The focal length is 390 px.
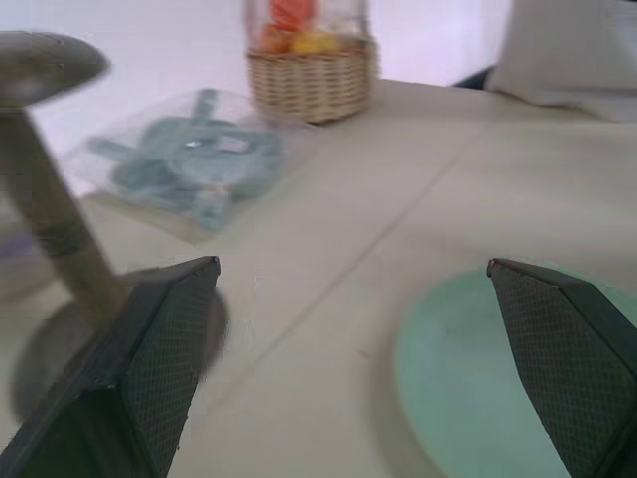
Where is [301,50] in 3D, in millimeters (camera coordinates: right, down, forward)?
(-27, -280, 573)

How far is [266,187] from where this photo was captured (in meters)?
0.495

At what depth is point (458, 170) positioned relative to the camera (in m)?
0.496

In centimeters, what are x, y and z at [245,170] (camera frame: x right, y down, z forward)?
(-8.5, -8.1, 45.2)

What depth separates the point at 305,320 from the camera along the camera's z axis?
0.320 m

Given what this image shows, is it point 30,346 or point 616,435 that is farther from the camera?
point 30,346

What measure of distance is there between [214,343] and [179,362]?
0.240 m

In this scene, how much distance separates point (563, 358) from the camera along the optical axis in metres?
0.073

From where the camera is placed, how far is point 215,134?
1.551 feet

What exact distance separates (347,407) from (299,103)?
19.02 inches

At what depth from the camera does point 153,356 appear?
6.6 centimetres

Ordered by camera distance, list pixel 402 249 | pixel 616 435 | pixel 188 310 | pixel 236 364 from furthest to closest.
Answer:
1. pixel 402 249
2. pixel 236 364
3. pixel 188 310
4. pixel 616 435

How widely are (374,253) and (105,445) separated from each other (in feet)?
1.102

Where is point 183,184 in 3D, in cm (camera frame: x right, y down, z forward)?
(-15.2, -6.3, 43.9)

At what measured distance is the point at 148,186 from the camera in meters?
0.467

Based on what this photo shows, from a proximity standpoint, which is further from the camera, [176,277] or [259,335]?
[259,335]

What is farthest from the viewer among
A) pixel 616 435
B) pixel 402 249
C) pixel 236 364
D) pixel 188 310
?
pixel 402 249

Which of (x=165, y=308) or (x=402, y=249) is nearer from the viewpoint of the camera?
(x=165, y=308)

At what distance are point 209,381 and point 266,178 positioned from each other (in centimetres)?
27.6

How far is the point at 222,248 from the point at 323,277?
0.390 ft

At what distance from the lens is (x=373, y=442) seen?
0.763 feet

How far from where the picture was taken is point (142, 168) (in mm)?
478

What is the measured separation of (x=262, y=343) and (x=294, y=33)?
1.535ft
